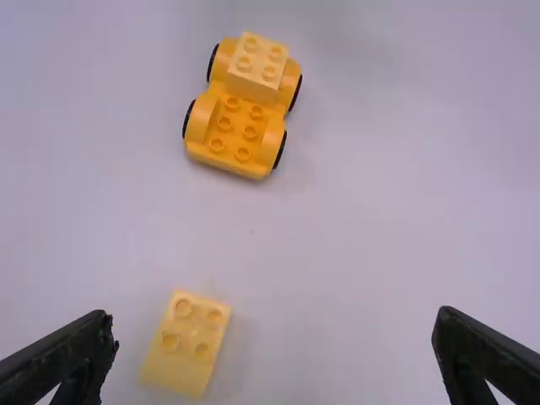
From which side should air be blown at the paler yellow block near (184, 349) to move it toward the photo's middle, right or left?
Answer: Left.
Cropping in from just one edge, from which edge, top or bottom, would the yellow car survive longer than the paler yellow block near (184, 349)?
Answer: Bottom.
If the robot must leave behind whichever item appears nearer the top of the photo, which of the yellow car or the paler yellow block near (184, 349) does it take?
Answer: The paler yellow block.
